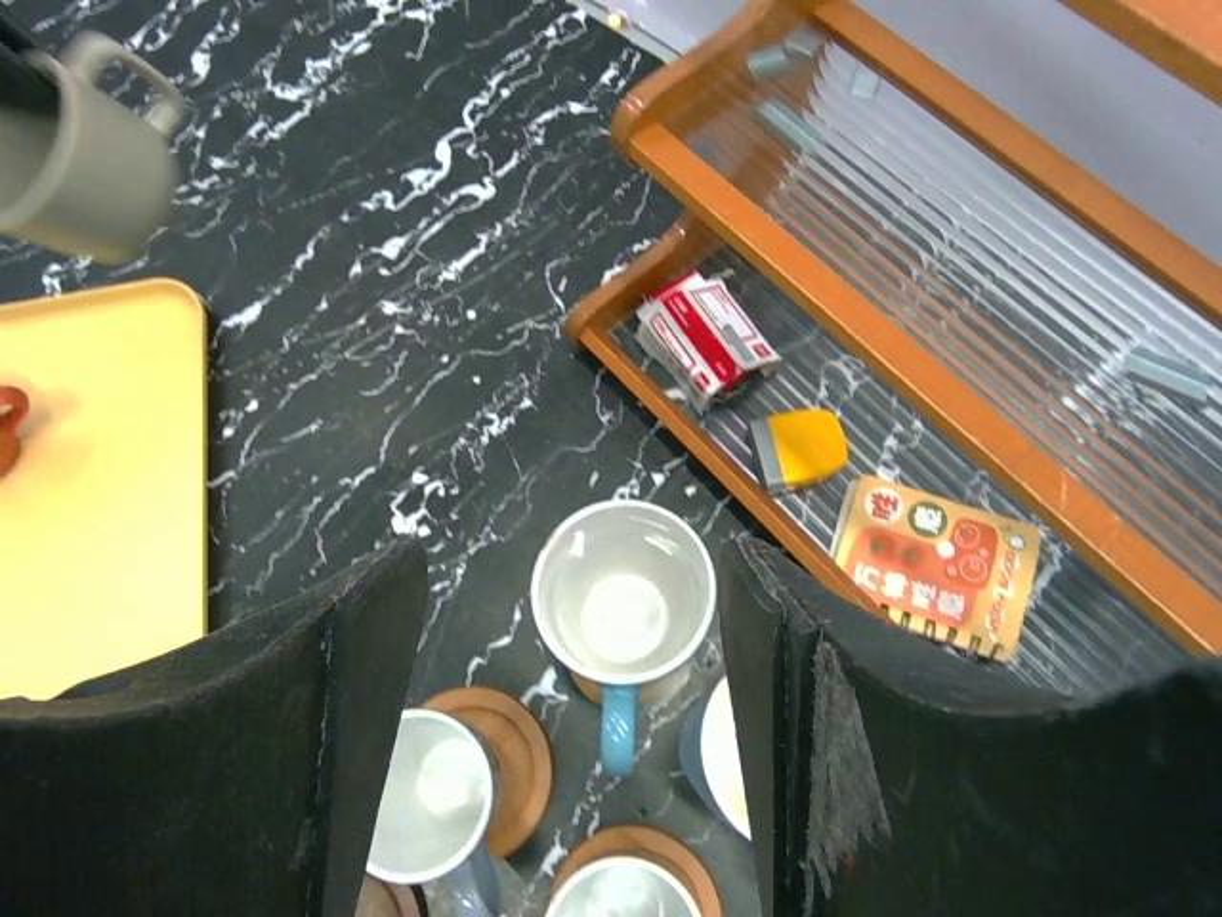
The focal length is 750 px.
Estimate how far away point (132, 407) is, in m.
0.483
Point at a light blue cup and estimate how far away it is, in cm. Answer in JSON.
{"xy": [621, 583], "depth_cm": 36.5}
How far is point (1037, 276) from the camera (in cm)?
33.4
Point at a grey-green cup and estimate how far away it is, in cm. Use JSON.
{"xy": [86, 170], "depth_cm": 27.1}
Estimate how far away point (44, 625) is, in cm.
43.8
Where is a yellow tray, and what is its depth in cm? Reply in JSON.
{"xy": [104, 497], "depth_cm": 46.4}
